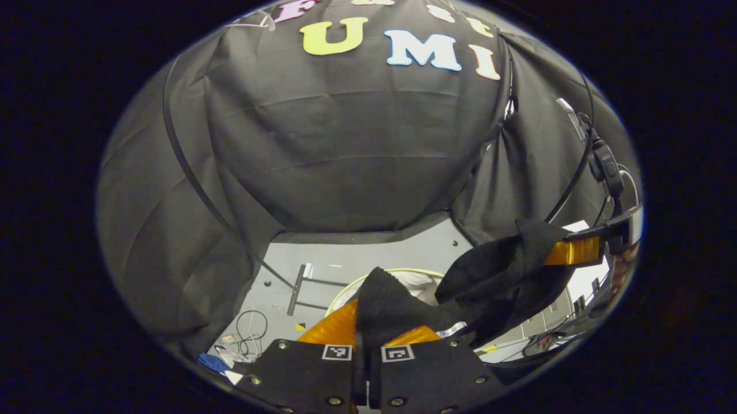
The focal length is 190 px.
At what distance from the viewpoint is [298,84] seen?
54.1 centimetres

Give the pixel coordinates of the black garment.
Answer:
(397, 307)

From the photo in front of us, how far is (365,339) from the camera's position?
0.078 m

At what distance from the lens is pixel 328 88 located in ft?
1.881

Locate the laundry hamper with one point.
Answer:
[403, 271]

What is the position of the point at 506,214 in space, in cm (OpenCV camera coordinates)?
(80.8, 3.3, 85.4)

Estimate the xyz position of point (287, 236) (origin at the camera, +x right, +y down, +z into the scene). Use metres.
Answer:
(-0.526, 0.200, 1.112)

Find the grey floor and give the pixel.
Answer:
(368, 259)

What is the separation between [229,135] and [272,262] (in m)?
0.852

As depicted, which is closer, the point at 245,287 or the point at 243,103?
the point at 243,103

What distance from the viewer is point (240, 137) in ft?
2.141

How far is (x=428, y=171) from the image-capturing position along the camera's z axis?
2.915 ft

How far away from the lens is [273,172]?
814mm

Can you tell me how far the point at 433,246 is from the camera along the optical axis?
1.031 m

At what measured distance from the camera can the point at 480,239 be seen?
3.308 feet

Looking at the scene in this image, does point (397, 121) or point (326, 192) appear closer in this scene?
point (397, 121)

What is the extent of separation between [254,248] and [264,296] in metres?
0.331

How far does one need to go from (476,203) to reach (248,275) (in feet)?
4.818

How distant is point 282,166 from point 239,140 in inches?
11.07

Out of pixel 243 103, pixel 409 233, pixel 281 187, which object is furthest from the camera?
pixel 409 233
